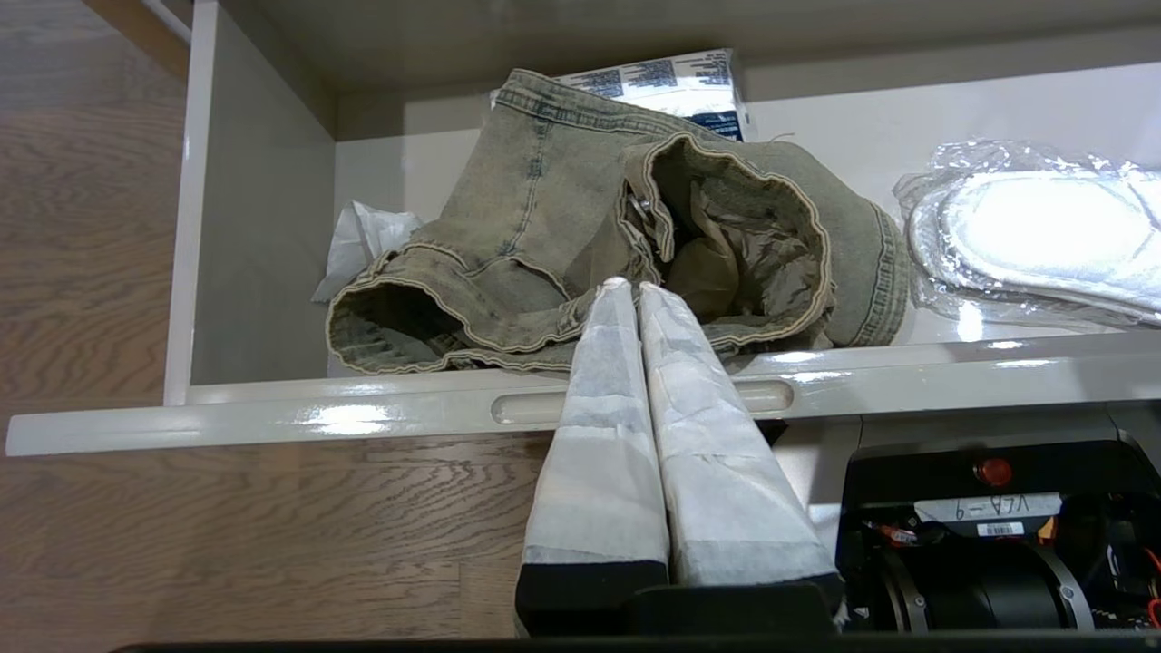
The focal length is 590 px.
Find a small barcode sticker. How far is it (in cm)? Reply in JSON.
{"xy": [990, 529], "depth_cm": 55.0}
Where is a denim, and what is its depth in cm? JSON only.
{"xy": [816, 284], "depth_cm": 24.6}
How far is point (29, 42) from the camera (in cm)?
103.1
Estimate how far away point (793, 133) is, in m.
0.483
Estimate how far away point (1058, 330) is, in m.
0.432
